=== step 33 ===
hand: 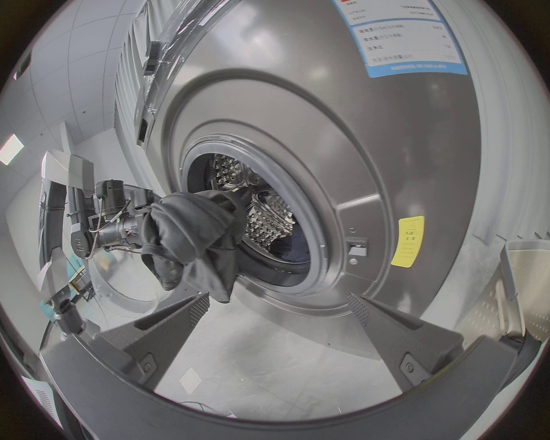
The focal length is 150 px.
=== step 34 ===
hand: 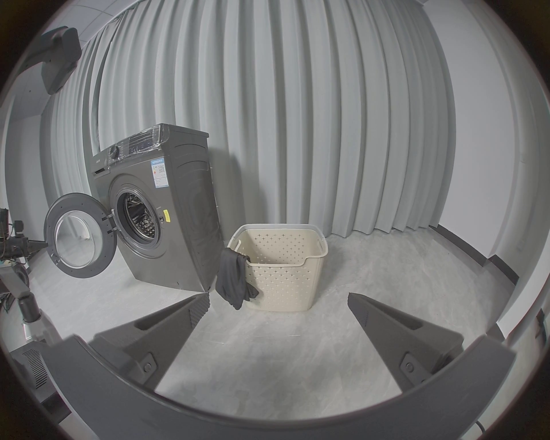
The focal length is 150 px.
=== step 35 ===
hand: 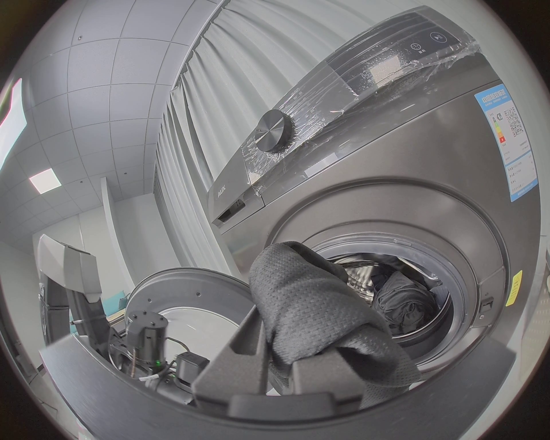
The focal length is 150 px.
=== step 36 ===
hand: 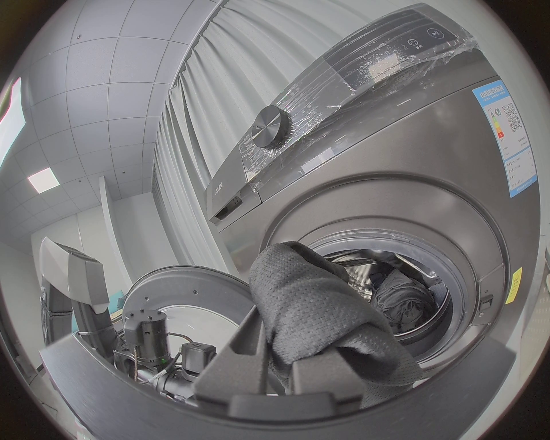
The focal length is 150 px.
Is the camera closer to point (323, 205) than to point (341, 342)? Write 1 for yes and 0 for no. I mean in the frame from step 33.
1
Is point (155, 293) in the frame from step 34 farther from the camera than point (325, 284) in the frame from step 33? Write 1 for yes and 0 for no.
1
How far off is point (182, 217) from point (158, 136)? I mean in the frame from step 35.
roughly 1661 mm
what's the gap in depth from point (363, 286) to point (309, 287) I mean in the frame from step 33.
roughly 66 mm
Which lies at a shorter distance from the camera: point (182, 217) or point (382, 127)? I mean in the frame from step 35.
point (382, 127)
